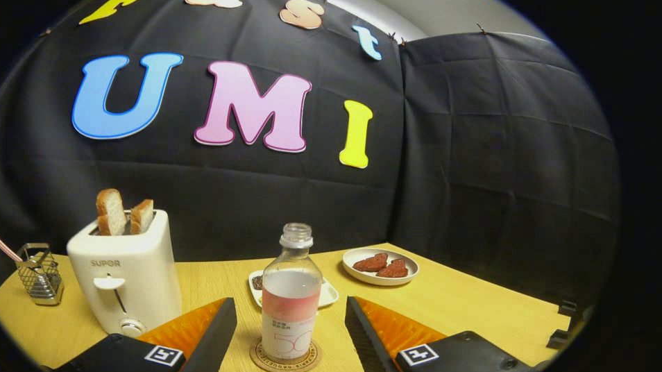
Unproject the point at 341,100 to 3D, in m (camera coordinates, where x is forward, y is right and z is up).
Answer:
(0.800, 0.049, 0.365)

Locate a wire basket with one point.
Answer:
(39, 275)

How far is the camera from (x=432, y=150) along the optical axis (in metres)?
1.03

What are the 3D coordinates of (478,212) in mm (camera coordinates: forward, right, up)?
(850, 660, -108)

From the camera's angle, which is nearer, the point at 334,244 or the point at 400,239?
the point at 334,244

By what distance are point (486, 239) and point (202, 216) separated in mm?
1067

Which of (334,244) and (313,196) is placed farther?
(334,244)

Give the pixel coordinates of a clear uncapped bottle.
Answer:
[291,296]

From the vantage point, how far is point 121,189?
35.0cm

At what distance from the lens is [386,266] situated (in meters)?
0.52

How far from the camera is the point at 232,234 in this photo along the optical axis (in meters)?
0.55

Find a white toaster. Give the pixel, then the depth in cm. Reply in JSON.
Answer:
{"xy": [127, 275], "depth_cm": 12.9}

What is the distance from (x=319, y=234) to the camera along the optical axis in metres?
0.76

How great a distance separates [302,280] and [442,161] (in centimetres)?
101.4

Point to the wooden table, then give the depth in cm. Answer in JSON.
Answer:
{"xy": [470, 316], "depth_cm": 30.4}

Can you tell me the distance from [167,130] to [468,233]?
1158mm

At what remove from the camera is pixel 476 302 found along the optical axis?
0.36 meters

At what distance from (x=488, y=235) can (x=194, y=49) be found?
129.3cm

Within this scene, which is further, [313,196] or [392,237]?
[392,237]

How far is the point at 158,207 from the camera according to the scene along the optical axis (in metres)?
0.42

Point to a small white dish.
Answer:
[326,291]

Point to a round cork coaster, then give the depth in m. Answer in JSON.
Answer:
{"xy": [285, 360], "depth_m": 0.176}

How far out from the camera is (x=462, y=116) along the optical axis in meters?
0.93
